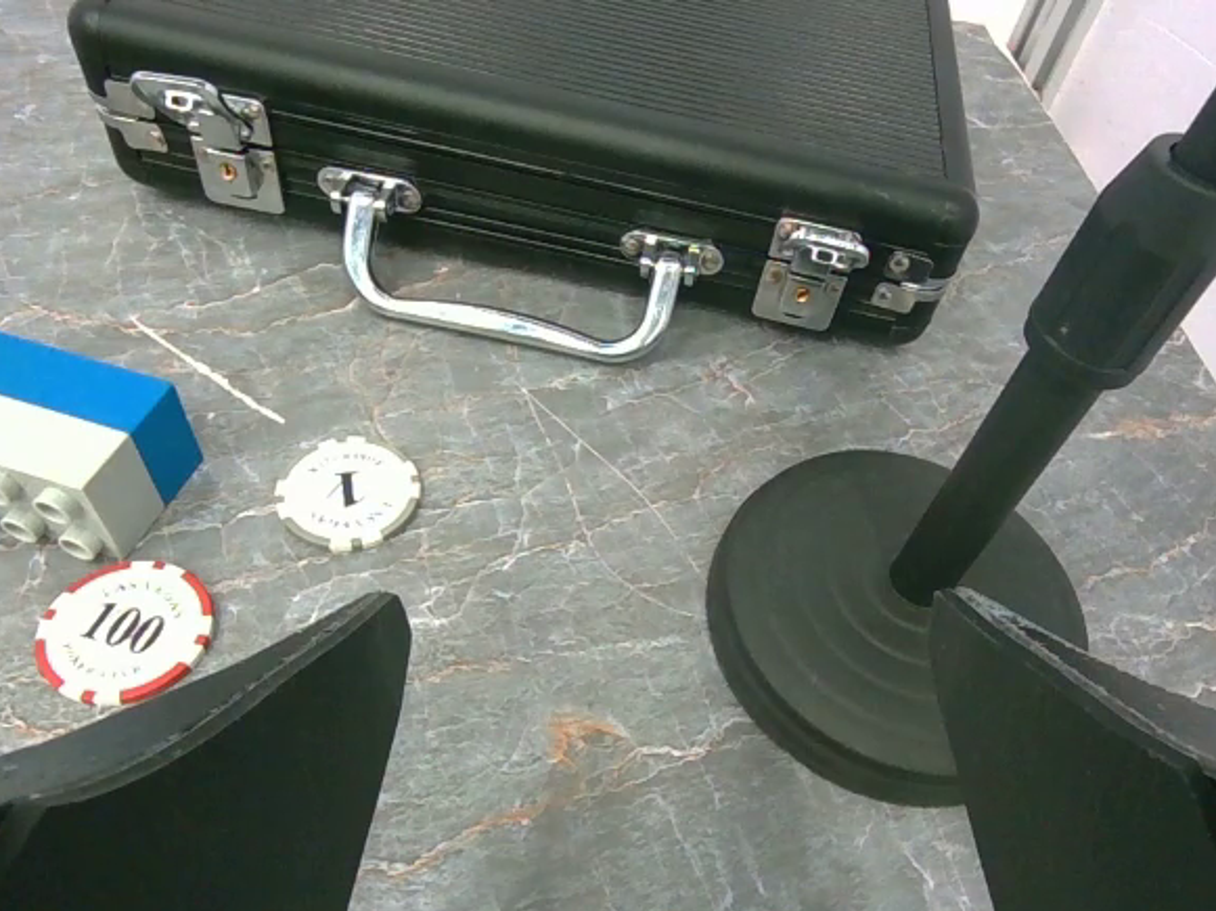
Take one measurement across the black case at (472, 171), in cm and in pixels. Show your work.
Real size ≈ 29.3 cm
Endpoints: (128, 171), (970, 171)
Size in pixels = 970 - 128 = 842 px
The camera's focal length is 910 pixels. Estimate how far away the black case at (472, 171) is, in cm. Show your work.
Depth = focal length × real size / size in pixels = 910 × 29.3 / 842 = 31.7 cm
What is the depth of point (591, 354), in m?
0.307
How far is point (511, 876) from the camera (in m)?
0.206
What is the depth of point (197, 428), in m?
0.268
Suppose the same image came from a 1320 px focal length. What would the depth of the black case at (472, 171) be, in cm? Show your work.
Depth = focal length × real size / size in pixels = 1320 × 29.3 / 842 = 45.9 cm
